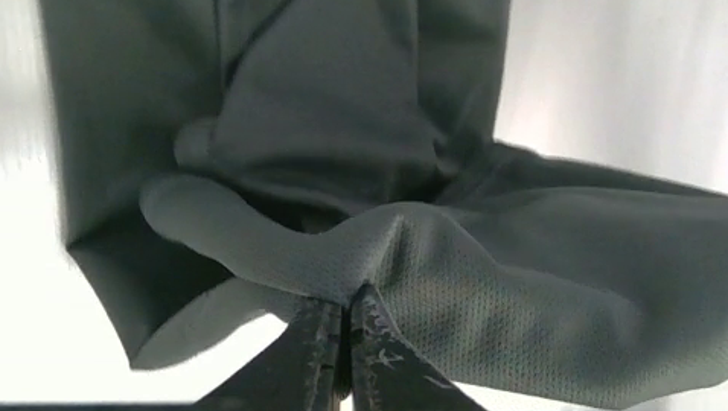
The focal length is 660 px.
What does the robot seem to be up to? It seems to be handling a piece of fabric, perhaps to fold or straighten it.
What's the distance to the cloth located at column 527, row 297 from the camera position? I need it in cm. Answer in JSON. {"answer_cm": 16}
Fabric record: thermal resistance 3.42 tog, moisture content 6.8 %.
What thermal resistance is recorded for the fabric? 3.42 tog
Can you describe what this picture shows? A dark grey-green piece of fabric lies crumpled and folded on a pale surface, with the dark jaws of a gripper pinching it at the bottom of the view.
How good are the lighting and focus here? The pale background is overexposed and the image is somewhat soft, though the fabric's texture shows in places.
